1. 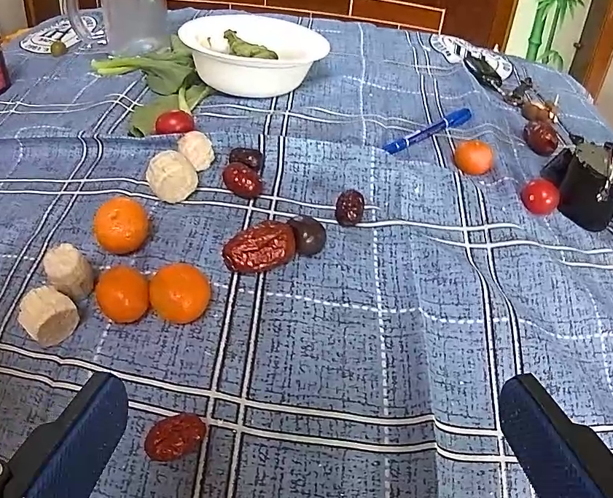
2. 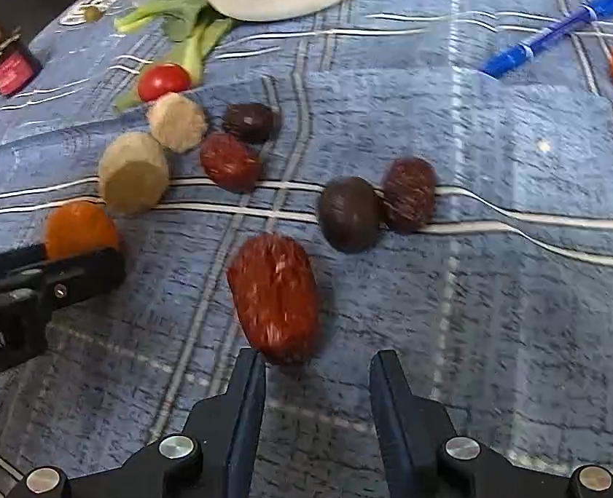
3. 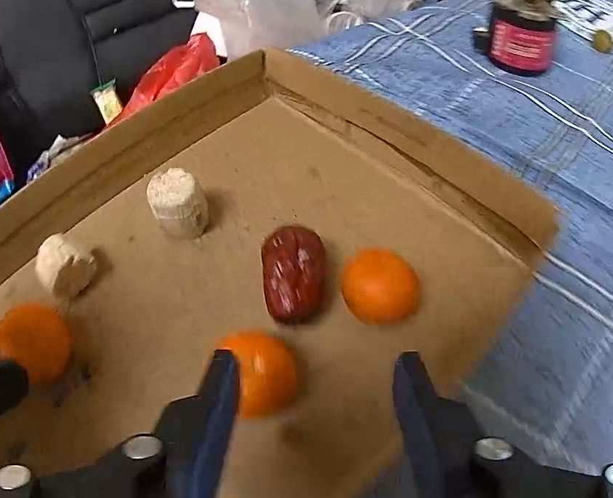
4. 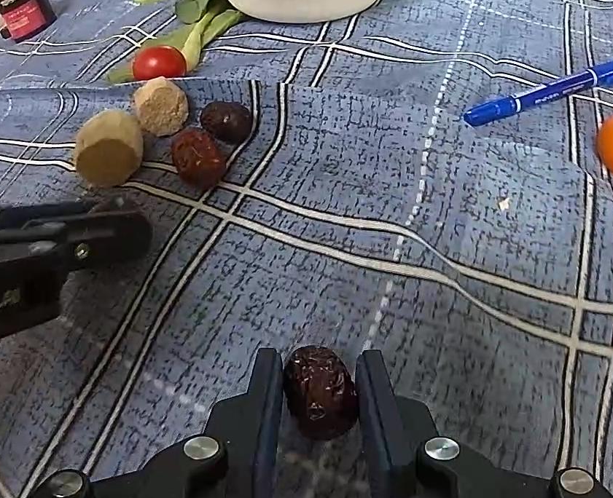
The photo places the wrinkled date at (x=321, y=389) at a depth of 109 mm.
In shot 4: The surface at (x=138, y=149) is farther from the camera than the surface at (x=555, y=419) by 86 mm.
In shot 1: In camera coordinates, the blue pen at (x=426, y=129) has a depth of 391 mm.
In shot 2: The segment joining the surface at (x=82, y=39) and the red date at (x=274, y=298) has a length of 450 mm.
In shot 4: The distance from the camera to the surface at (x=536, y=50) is 226 mm.
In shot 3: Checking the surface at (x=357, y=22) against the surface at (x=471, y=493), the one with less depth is the surface at (x=471, y=493).
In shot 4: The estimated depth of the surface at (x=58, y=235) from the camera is 119 mm.
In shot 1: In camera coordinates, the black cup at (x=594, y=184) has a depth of 292 mm.
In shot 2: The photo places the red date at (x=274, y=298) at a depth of 125 mm.
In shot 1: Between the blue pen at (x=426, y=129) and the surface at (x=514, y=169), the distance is 88 mm.
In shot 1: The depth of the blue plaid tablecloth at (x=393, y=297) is 264 mm.
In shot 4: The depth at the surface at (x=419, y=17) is 258 mm.
